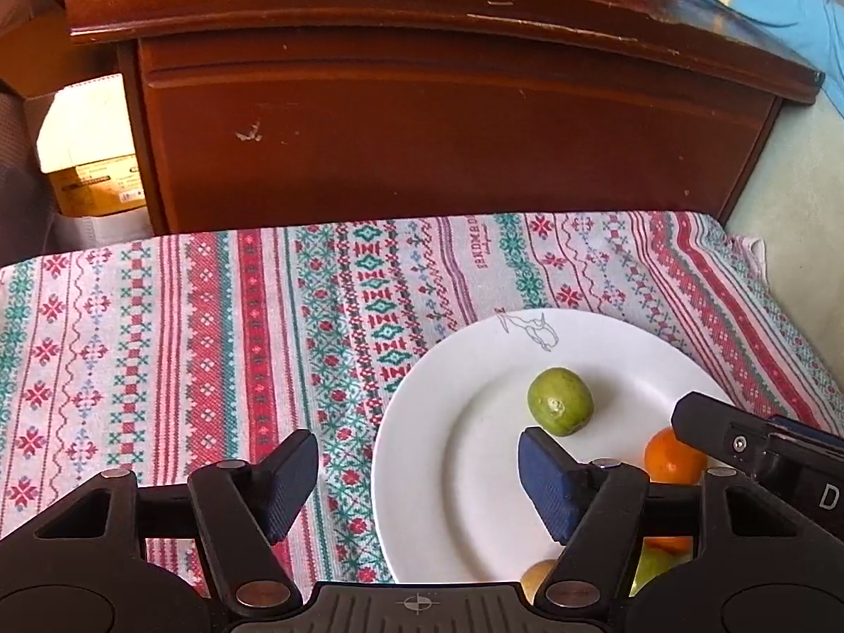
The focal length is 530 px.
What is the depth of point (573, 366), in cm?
27.3
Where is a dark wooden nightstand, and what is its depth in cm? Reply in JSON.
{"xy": [440, 107], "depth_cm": 28.8}
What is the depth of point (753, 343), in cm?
31.0
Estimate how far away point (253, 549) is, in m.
0.070
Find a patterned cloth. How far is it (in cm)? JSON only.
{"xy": [171, 362], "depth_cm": 25.2}
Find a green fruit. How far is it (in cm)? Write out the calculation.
Position in the image: (559, 400)
Edges: (536, 377), (583, 425)
Apparent size = √((583 − 536)² + (425 − 377)²) = 67 px
Real size ≈ 3.2 cm
Distance = focal length × real size ÷ apparent size = 530 × 3.2 ÷ 67 = 25.3 cm
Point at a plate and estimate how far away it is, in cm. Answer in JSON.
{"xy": [454, 459], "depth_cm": 23.1}
